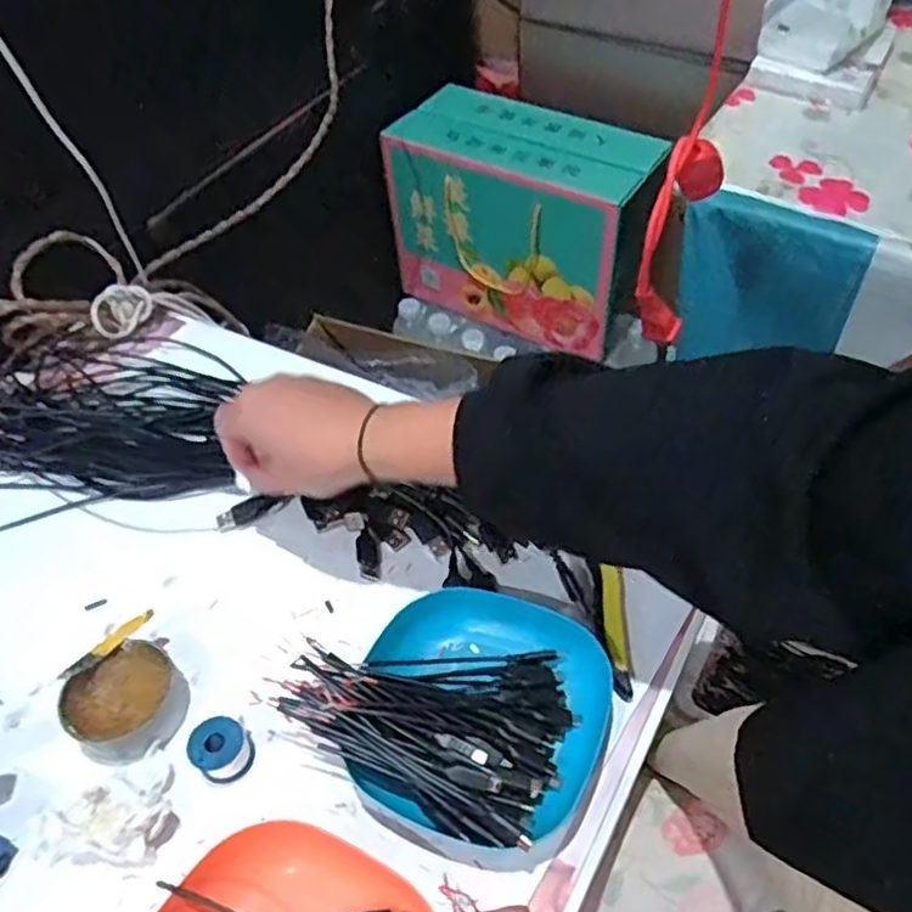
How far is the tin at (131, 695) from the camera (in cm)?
45.5
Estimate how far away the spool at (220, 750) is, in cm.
43.8
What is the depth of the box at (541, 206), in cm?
104.8
